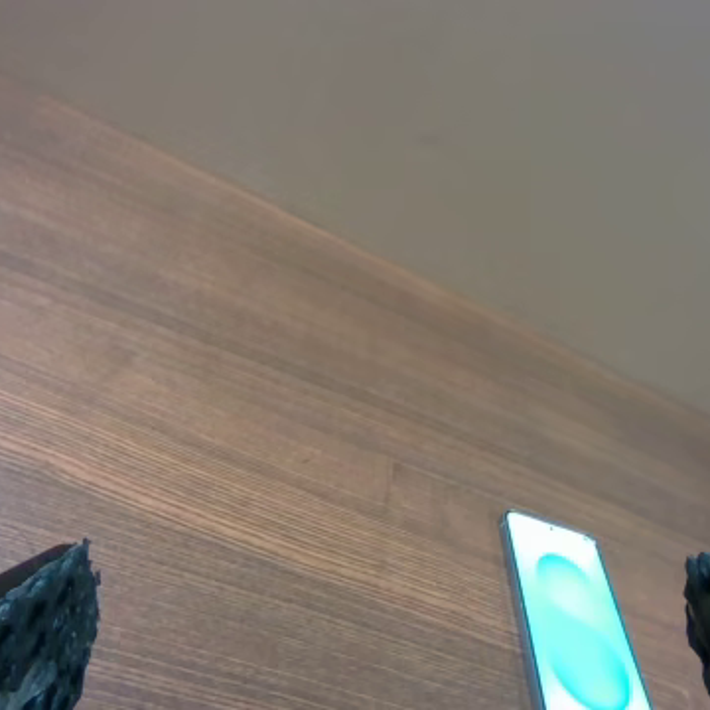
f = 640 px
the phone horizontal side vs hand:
right
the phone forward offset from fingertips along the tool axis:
16.1 centimetres
